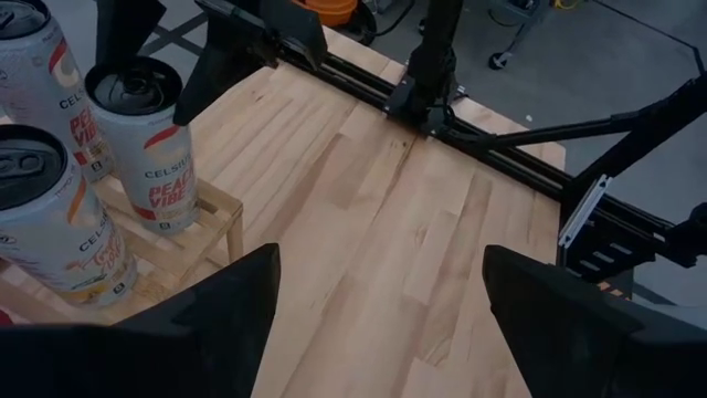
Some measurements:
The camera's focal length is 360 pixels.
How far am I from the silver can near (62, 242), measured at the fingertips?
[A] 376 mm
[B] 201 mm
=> [B]
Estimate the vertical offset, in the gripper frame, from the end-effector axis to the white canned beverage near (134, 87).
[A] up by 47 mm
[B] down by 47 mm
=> [A]
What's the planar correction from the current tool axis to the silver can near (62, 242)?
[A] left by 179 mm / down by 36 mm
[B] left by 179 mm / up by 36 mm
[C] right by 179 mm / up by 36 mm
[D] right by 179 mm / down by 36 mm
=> [A]
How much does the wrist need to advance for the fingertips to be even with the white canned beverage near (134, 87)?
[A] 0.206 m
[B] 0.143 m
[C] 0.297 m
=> [B]
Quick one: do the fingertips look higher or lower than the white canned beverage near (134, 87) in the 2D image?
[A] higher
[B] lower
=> [B]
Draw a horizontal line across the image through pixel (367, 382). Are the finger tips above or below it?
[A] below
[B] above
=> [B]
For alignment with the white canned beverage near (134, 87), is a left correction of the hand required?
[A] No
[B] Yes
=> [B]
